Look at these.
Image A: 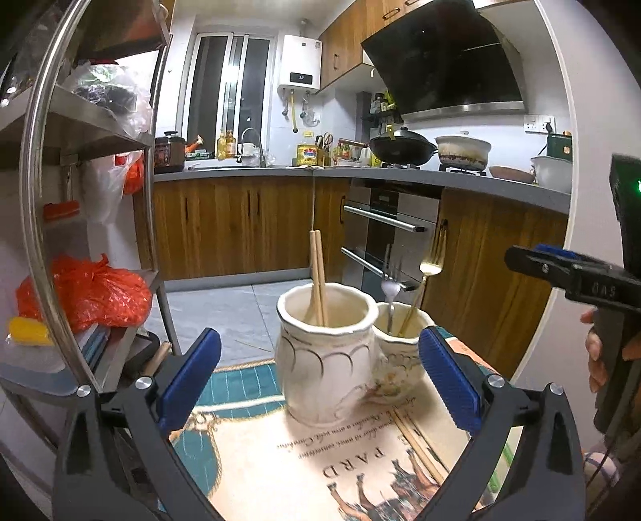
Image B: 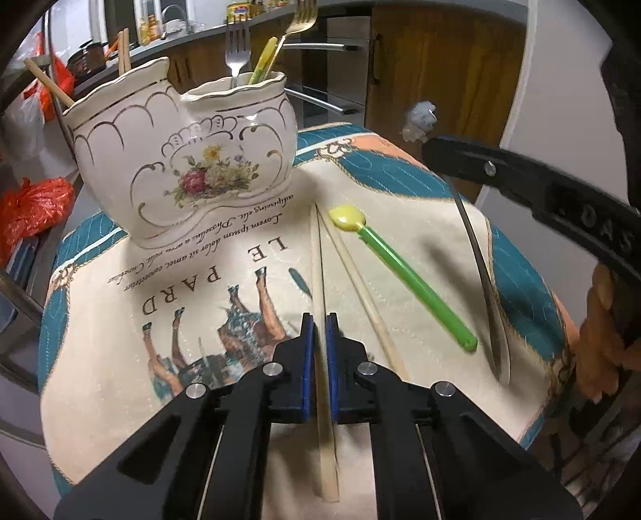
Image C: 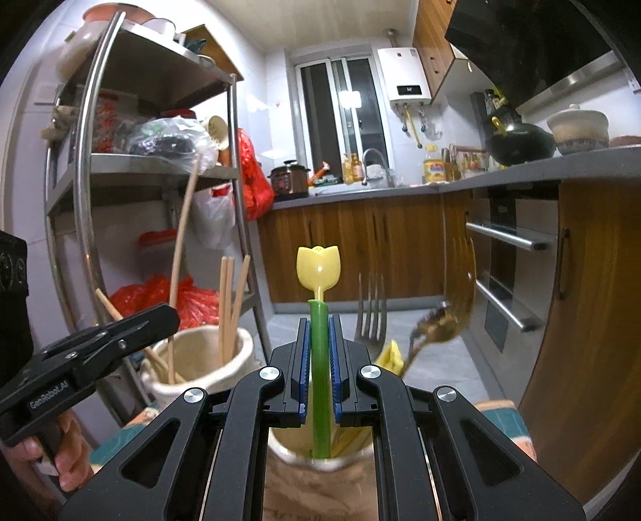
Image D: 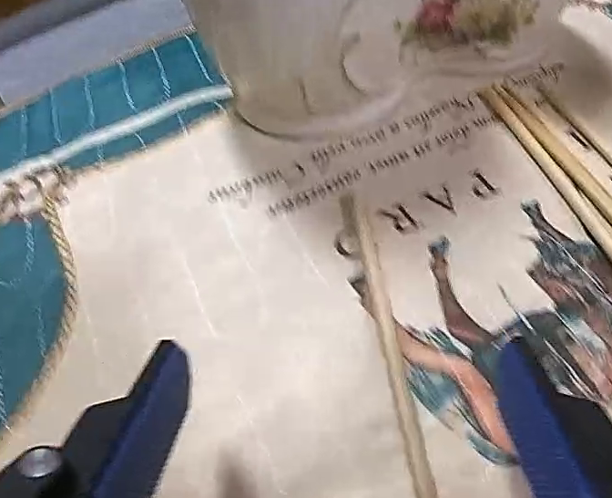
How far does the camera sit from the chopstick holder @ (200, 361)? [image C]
Roughly 16.9 centimeters.
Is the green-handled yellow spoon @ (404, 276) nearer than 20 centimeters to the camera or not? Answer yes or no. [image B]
yes
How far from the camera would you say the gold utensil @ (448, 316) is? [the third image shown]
Roughly 11.5 centimeters.
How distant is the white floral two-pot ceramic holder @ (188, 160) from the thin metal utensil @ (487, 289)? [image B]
Best guess: 21.9 centimeters.
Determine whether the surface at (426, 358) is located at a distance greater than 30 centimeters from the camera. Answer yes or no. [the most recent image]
no
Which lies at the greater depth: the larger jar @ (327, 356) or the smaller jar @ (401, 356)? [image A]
The smaller jar.
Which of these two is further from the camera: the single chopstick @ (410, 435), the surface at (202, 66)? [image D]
The surface at (202, 66) is farther.
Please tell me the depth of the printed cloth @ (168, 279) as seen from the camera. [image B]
Roughly 14.9 centimeters.
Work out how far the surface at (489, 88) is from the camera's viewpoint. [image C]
The camera is 99.9 centimeters from the surface at (489, 88).
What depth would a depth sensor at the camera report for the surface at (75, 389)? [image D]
It's 16.2 centimeters away.
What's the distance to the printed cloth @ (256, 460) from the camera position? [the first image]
Its depth is about 17.0 centimeters.
